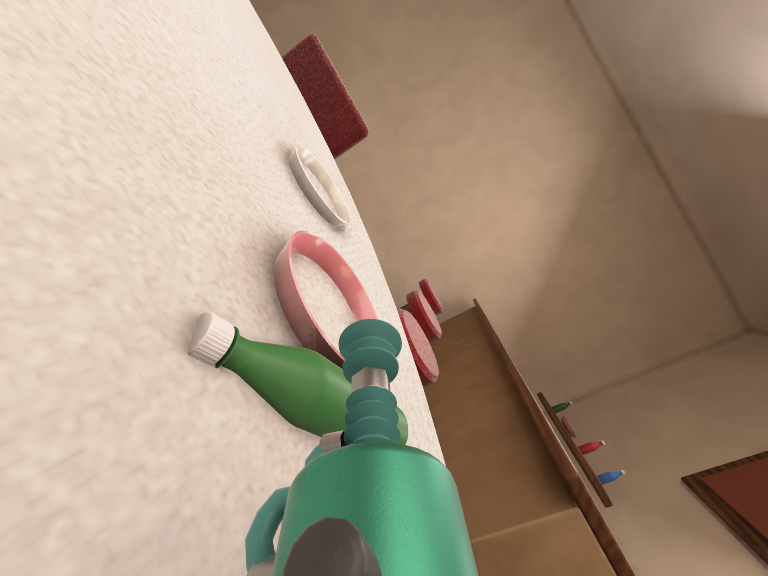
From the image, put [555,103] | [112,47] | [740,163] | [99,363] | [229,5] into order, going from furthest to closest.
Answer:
[555,103]
[740,163]
[229,5]
[112,47]
[99,363]

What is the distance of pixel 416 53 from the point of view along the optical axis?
137.35 inches

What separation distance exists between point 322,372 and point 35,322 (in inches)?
5.68

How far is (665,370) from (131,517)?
444.1cm

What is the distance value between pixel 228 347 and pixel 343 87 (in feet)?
4.134

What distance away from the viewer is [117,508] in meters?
0.112

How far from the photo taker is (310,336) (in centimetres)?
26.1

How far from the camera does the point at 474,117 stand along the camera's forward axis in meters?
3.445

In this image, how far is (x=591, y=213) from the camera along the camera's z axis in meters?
3.325

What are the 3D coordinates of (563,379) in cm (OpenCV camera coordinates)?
(206.1, 105.1, 357.5)

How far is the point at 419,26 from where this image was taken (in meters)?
3.451

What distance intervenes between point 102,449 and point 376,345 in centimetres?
11.1

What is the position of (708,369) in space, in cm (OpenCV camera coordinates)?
(310.0, 77.8, 297.3)

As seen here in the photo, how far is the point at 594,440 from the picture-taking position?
9.490 feet

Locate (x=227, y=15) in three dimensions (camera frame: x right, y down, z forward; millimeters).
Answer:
(-300, -523, 597)

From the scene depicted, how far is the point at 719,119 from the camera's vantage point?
2362mm

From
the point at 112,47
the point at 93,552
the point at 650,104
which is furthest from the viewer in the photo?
the point at 650,104

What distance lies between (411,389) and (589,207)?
3.714m

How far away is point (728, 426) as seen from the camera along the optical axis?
236.3cm

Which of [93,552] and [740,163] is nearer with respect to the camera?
[93,552]

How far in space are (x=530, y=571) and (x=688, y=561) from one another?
185.1 cm

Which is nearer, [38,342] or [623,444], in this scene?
[38,342]

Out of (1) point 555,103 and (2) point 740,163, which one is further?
(1) point 555,103
